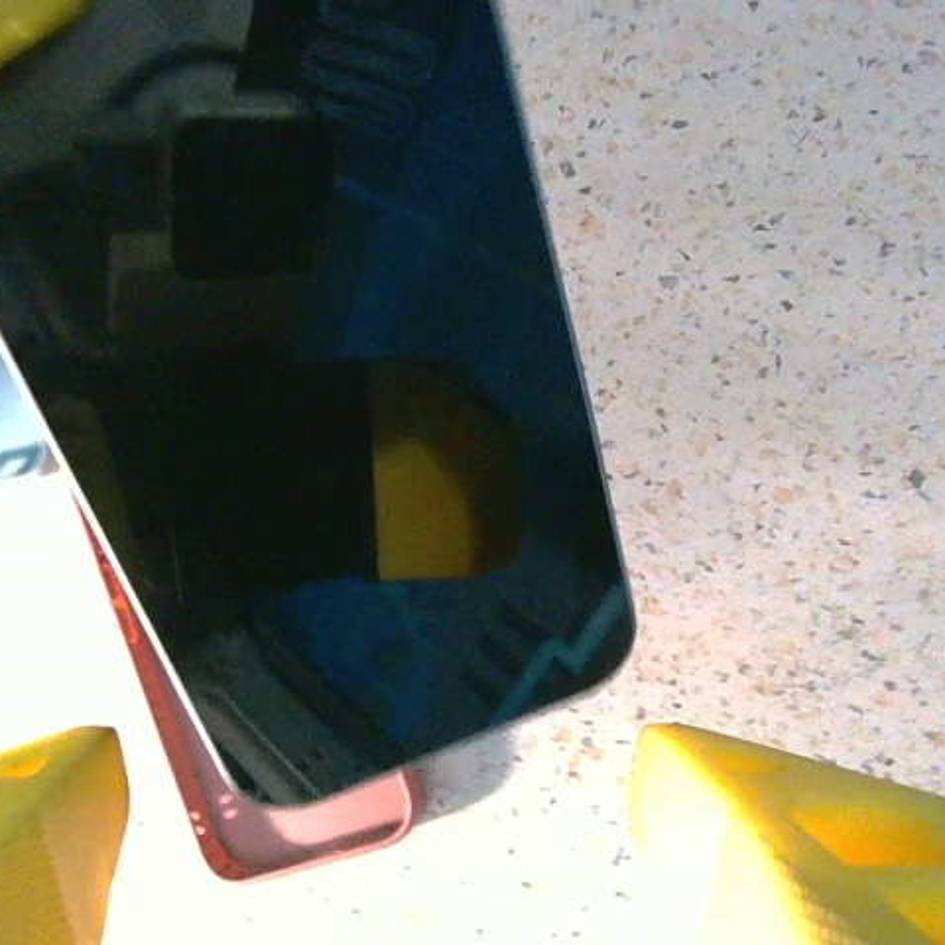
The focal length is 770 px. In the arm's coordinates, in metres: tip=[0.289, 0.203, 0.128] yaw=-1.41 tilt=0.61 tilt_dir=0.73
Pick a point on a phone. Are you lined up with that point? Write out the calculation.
Phone: pixel (243, 231)
Spot straight below the gripper: (410, 737)
Error right in the image ≈ -0.012 m
Error up in the image ≈ 0.064 m
Image right, in the arm's axes = (cos(yaw), sin(yaw)) = (cos(-1.41), sin(-1.41)) = (0.160, -0.987)
Image up, in the arm's axes = (-sin(yaw), cos(yaw)) = (0.987, 0.160)
Move = error right × image right + error up × image up = -0.012 × (0.160, -0.987) + 0.064 × (0.987, 0.160) = (0.061, 0.022) m
Goal = tip + move = (0.289, 0.203) + (0.061, 0.022) = (0.350, 0.225) m
Length of the move = √(0.061² + 0.022²) = 0.065 m
Lined up (within 0.02 m)? 0.065 ≥ 0.02, so no
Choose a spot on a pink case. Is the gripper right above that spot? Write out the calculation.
Pink case: pixel (249, 837)
Spot straight below the gripper: (410, 737)
Error right in the image ≈ -0.087 m
Error up in the image ≈ -0.068 m
Image right, in the arm's axes = (cos(yaw), sin(yaw)) = (cos(-1.41), sin(-1.41)) = (0.160, -0.987)
Image up, in the arm's axes = (-sin(yaw), cos(yaw)) = (0.987, 0.160)
Move = error right × image right + error up × image up = -0.087 × (0.160, -0.987) + (-0.068) × (0.987, 0.160) = (-0.081, 0.075) m
Goal = tip + move = (0.289, 0.203) + (-0.081, 0.075) = (0.208, 0.278) m
Length of the move = √((-0.081)² + 0.075²) = 0.110 m
Lined up (within 0.02 m)? 0.110 ≥ 0.02, so no
